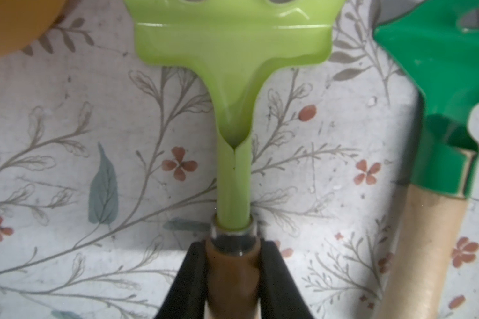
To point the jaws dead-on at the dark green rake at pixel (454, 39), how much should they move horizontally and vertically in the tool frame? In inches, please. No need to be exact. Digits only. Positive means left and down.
[-3, -3]
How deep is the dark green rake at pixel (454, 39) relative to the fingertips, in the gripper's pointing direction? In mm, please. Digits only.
21
